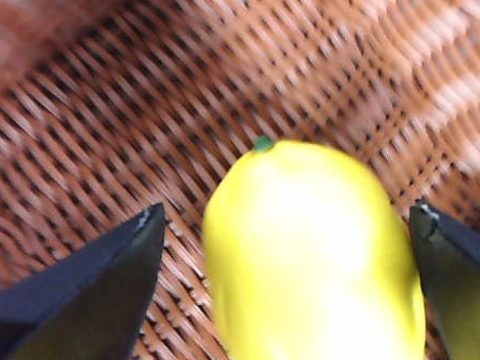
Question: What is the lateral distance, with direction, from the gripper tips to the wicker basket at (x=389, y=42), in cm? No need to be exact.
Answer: About 4 cm right.

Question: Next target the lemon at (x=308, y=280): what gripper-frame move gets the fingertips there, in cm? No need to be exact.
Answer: Roughly 0 cm right, 0 cm down and 2 cm back.

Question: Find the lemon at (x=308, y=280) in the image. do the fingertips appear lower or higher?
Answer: The fingertips are higher in the image.

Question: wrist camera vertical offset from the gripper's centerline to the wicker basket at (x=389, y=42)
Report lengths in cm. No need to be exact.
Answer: Moving 4 cm up aligns it.

